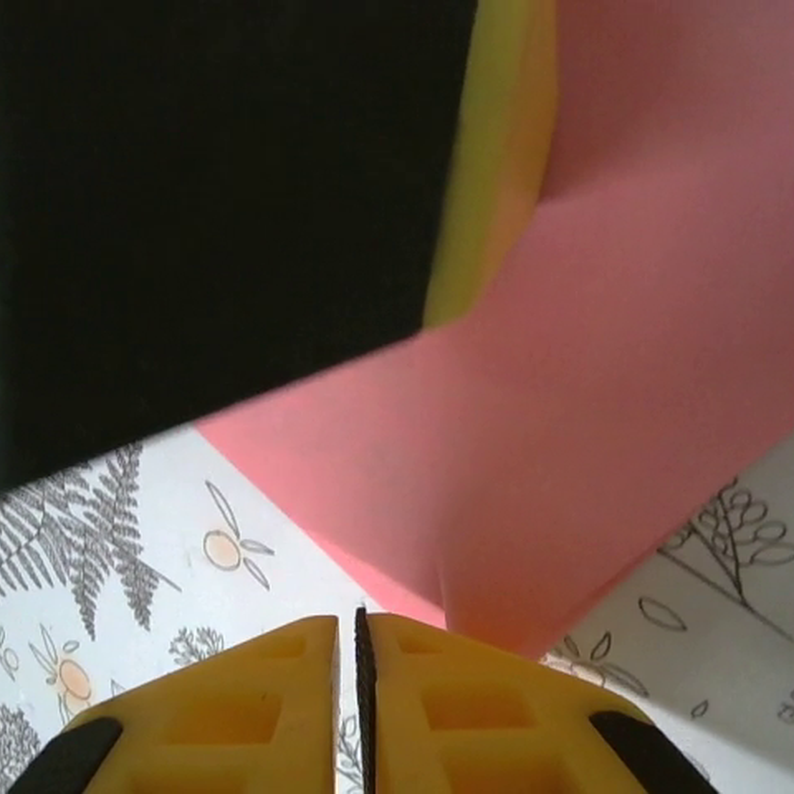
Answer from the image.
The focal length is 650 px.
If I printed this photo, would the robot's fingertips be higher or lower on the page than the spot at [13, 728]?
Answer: higher
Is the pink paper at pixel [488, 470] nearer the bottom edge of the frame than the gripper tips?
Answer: no
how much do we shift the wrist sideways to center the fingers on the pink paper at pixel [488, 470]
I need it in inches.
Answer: right: 0.6 inches
